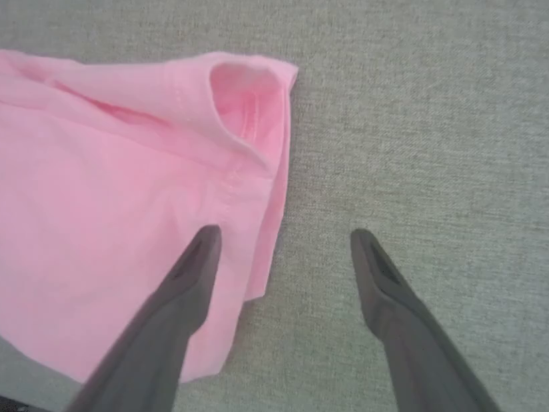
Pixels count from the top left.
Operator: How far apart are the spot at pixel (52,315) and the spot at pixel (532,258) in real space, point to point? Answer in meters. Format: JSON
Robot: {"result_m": 0.217}
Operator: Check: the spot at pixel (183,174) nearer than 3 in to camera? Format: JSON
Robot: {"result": false}
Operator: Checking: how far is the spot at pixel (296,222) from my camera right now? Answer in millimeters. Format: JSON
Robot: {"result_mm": 137}
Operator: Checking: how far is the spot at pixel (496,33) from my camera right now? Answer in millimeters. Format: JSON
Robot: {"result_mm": 126}
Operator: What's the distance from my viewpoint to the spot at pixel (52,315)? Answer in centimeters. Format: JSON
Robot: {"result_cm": 16.4}
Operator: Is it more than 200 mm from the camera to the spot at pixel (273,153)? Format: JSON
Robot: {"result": false}
